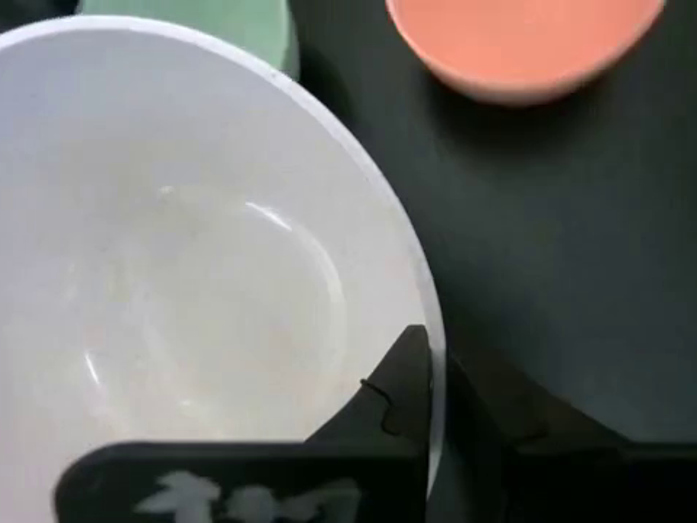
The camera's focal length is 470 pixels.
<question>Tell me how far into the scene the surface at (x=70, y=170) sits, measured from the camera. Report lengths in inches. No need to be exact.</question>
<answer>Roughly 6 inches.</answer>
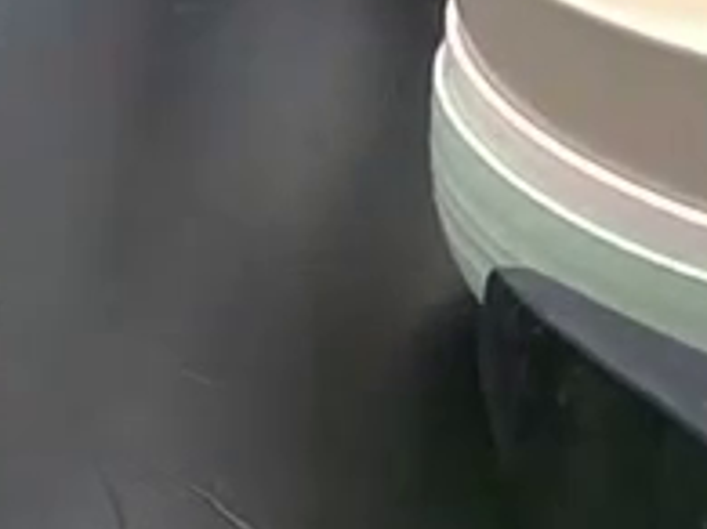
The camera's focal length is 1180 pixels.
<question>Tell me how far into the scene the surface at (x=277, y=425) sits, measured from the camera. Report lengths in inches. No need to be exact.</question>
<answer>Roughly 12 inches.</answer>
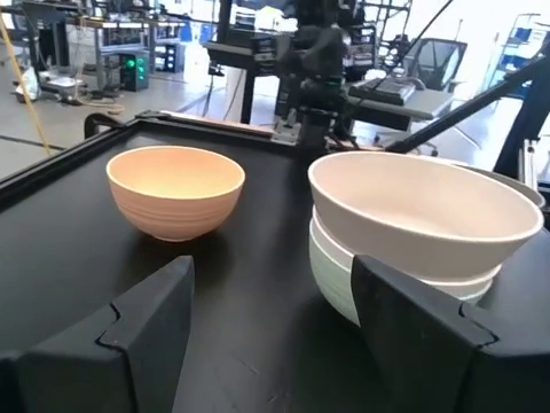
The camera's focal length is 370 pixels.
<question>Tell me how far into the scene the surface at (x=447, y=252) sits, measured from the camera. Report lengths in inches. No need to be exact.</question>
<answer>Roughly 9 inches.</answer>
